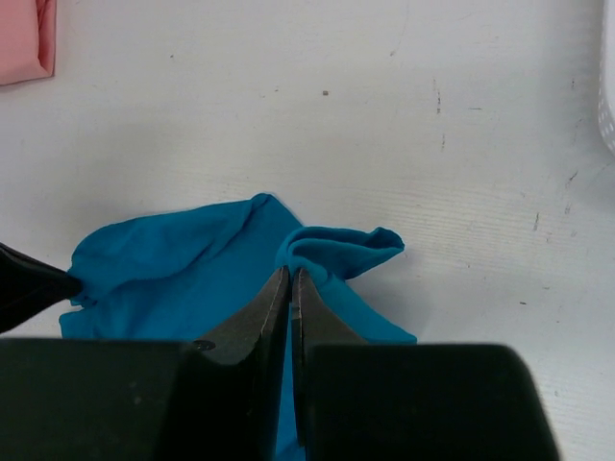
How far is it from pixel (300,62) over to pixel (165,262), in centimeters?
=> Approx. 25.9 centimetres.
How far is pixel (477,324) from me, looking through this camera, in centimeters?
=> Approx. 32.1 centimetres.
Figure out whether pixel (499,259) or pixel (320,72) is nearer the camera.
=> Pixel (499,259).
